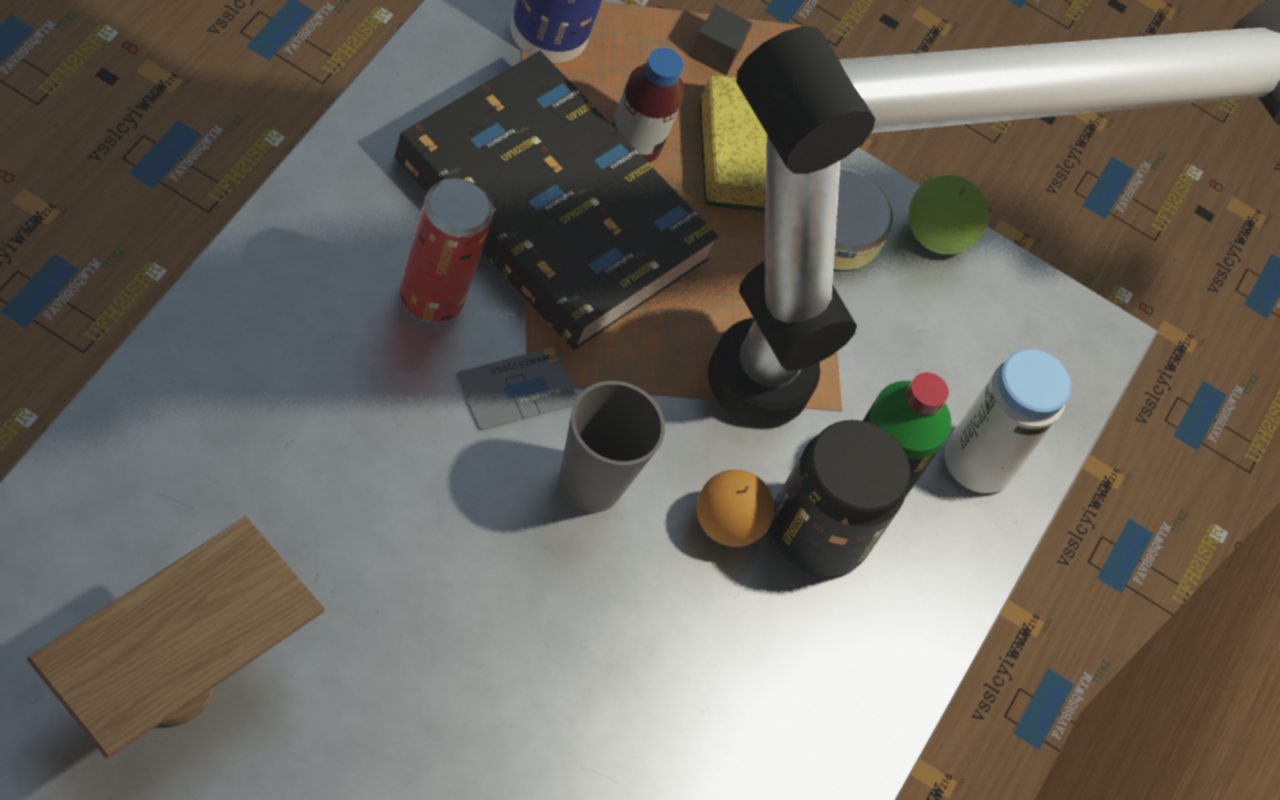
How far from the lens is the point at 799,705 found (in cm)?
195.6

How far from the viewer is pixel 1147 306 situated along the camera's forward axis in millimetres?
3012

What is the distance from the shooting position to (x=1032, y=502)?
2098 millimetres

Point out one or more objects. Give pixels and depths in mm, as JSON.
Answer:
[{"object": "card", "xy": [516, 388], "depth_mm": 2035}, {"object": "cup", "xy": [612, 435], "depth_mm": 1994}]

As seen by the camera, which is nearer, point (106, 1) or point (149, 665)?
point (149, 665)

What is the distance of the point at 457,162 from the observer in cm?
208.9

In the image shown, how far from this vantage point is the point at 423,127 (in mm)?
2099

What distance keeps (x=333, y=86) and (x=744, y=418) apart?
1.01m

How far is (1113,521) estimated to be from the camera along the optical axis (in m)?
2.85

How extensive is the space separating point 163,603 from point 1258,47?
872 mm

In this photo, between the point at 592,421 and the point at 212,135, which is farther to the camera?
the point at 212,135

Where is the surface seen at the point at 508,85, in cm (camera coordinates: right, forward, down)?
(-10.9, 214.0, -26.2)

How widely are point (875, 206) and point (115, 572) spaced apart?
0.71 metres

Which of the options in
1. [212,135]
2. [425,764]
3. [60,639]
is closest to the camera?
[60,639]

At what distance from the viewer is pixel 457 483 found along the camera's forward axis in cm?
198.3

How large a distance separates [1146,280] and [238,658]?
156.6 cm

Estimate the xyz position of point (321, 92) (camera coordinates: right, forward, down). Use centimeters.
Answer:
(-35.8, 289.1, -34.5)

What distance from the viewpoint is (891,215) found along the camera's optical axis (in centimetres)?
216.7
